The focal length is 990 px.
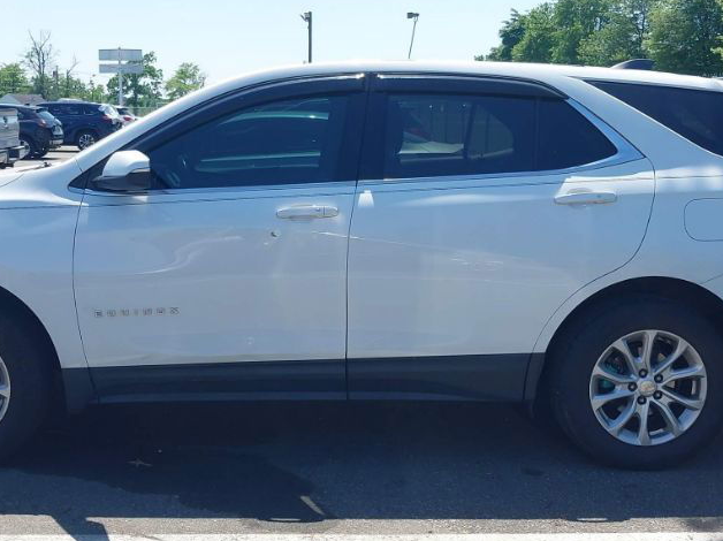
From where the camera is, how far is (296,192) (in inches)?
174

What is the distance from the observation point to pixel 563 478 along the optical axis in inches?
180

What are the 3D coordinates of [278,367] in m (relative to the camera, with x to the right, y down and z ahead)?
(-0.38, 0.44, 4.46)

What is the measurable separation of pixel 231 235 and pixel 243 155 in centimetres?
41

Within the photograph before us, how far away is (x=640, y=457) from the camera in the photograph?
4611mm

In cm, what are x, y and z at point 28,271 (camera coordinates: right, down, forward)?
(-147, 0, 432)

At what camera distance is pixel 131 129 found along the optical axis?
4.49 meters

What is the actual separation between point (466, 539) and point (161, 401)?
4.90 feet

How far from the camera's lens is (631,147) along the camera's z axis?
4601 millimetres

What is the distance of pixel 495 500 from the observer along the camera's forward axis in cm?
433

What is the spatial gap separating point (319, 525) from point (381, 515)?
0.90ft

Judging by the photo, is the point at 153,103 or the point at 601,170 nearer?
the point at 601,170

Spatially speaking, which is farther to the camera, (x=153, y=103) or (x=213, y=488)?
(x=153, y=103)

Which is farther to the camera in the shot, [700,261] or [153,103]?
[153,103]

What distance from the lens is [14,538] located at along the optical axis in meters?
3.84

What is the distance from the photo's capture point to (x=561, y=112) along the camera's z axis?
4644 mm

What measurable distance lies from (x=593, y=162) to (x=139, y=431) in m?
2.62

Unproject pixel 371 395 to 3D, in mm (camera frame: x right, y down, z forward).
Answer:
(42, 563, 4523)

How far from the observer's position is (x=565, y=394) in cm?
454

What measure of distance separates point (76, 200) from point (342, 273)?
124 cm

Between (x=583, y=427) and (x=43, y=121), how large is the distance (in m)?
25.1
